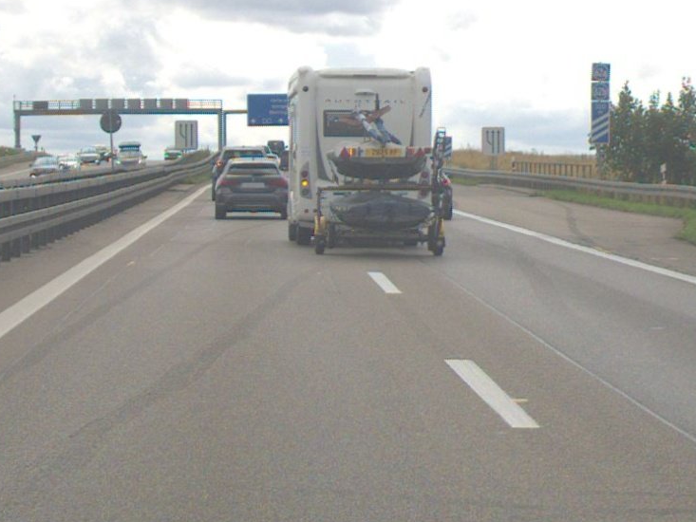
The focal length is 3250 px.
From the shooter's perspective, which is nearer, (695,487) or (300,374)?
(695,487)

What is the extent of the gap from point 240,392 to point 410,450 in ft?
12.9

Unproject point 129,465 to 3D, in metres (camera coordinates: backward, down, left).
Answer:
(-15.72, 0.98, 1.06)

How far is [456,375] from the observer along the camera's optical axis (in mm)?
22170

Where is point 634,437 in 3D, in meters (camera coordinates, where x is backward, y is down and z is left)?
(-17.56, 0.94, -1.54)

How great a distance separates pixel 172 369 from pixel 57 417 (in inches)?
160

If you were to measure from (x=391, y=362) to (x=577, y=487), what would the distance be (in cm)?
849

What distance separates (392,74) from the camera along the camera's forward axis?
5161cm

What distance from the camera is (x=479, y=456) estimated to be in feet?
53.9

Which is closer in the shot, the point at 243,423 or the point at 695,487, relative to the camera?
the point at 695,487

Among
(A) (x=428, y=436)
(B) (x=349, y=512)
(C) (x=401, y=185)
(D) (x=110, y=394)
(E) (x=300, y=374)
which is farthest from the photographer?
(C) (x=401, y=185)

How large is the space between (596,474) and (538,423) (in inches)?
104

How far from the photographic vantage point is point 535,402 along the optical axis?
19.9 m

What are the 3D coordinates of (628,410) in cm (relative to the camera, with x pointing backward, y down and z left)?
(-1933, 88, -166)

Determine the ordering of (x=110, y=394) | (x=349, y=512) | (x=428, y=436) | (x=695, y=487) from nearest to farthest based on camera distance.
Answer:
(x=349, y=512), (x=695, y=487), (x=428, y=436), (x=110, y=394)

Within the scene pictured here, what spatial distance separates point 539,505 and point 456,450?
266 centimetres

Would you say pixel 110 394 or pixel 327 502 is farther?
pixel 110 394

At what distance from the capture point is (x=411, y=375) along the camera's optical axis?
72.9ft

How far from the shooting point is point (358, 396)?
20.2 metres

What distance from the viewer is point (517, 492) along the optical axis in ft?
48.1

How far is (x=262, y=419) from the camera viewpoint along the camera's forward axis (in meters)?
18.5

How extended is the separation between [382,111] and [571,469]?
3310 centimetres

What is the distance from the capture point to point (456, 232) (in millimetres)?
47573
